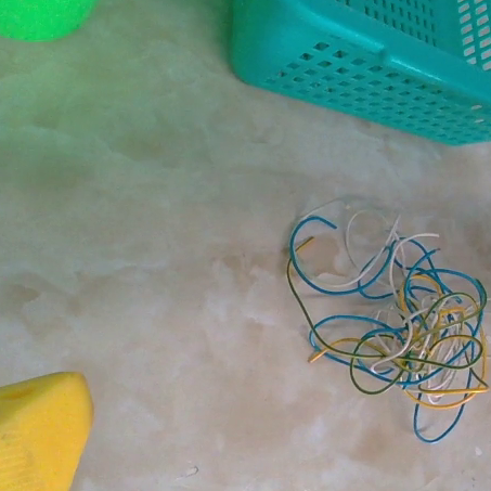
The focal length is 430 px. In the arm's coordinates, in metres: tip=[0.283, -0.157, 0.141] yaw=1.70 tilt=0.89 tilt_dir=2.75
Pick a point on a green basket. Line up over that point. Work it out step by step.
Green basket: at (25, 3)
Going straight down, the gripper lands at: (159, 378)
Offset right in the image ≈ -0.075 m
Offset up in the image ≈ 0.136 m
Image right, in the arm's axes = (cos(yaw), sin(yaw)) = (cos(1.70), sin(1.70)) = (-0.129, 0.992)
Image up, in the arm's axes = (-sin(yaw), cos(yaw)) = (-0.992, -0.129)
Move = offset right × image right + offset up × image up = -0.075 × (-0.129, 0.992) + 0.136 × (-0.992, -0.129) = (-0.125, -0.092) m
Goal = tip + move = (0.283, -0.157) + (-0.125, -0.092) = (0.158, -0.249) m
Length of the move = √((-0.125)² + (-0.092)²) = 0.155 m
Lined up already (within 0.02 m)? 0.155 ≥ 0.02, so no
